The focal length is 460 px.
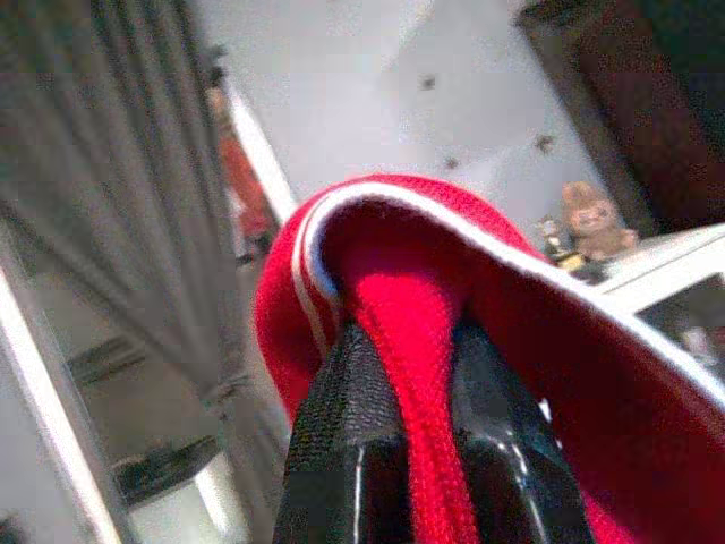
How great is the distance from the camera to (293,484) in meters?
0.058

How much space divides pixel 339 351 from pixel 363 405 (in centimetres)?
1.0

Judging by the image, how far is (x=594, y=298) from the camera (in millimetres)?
66

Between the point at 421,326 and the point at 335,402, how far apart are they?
0.016 m

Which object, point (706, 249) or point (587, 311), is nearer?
point (587, 311)

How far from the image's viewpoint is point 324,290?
7.5 centimetres

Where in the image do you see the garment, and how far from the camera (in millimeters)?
(419, 341), 64 millimeters

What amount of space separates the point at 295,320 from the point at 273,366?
0.061 feet

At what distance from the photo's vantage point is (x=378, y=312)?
67 mm

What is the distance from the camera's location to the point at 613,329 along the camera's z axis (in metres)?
0.066

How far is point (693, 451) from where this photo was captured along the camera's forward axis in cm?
6.9

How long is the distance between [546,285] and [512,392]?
0.059 feet

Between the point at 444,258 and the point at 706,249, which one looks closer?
the point at 444,258

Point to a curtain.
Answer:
[126,193]

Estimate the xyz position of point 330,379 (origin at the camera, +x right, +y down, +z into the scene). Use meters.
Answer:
(-0.005, 0.015, 0.065)

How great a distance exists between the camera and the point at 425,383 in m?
0.061

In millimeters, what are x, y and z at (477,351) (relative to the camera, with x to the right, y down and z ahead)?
(16, 11, 66)

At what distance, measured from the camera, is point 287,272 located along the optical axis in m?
0.080
